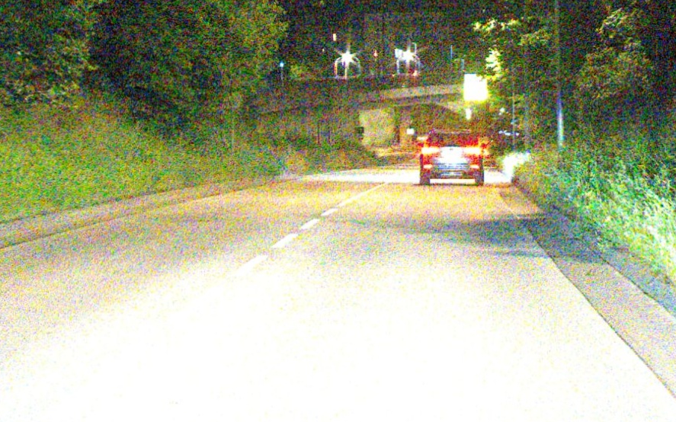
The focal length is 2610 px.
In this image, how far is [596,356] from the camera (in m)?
17.1

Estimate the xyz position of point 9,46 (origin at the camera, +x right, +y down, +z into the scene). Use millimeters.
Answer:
(-5115, -2547, 40834)

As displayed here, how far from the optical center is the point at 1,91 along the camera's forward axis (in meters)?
46.5

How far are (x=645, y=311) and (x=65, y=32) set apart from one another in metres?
22.6

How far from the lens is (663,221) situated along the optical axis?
87.2ft

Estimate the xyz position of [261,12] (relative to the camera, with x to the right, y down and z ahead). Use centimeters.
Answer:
(-220, -566, 7479)

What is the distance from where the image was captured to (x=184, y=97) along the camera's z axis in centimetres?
7413

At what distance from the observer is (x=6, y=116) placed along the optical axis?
49.7 m

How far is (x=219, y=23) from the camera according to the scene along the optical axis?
72210 millimetres

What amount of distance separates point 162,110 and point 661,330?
175 feet

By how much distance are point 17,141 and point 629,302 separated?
23.3 metres

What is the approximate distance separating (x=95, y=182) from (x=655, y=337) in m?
27.1

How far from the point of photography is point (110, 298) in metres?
22.6

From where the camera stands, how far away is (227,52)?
237 feet

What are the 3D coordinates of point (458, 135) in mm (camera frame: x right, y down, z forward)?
(3336, -2068, 72225)

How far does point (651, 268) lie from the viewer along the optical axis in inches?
965
